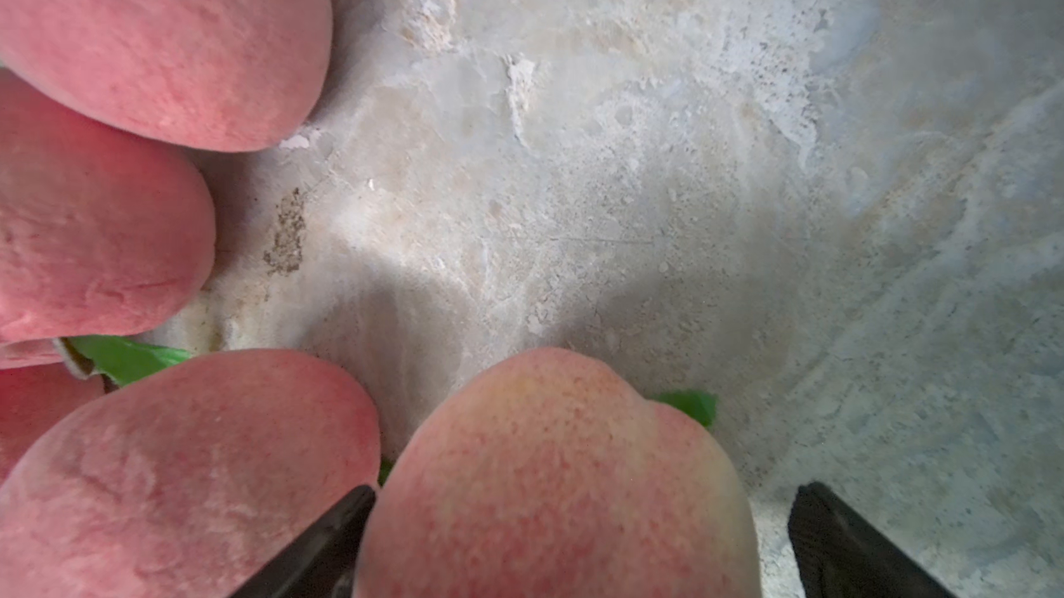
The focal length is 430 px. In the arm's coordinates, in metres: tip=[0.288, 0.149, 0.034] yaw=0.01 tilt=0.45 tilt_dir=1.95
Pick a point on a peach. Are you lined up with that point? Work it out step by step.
Peach: pixel (561, 523)
Going straight down, the gripper lands at: (578, 508)
Gap right in the image ≈ 0.002 m
Gap up in the image ≈ 0.013 m, after correcting for the viewing angle (in raw pixels, the point is below the landing spot)
Image right, in the arm's axes = (cos(yaw), sin(yaw)) = (cos(0.01), sin(0.01)) = (1.000, 0.010)
Image up, in the arm's axes = (-sin(yaw), cos(yaw)) = (-0.010, 1.000)
Move = gap right × image right + gap up × image up = 0.002 × (1.000, 0.010) + 0.013 × (-0.010, 1.000) = (0.002, 0.013) m
Target = tip + move = (0.288, 0.149) + (0.002, 0.013) = (0.290, 0.162) m
Length of the move = √(0.002² + 0.013²) = 0.013 m
Lined up (within 0.02 m)? 0.013 < 0.02, so yes
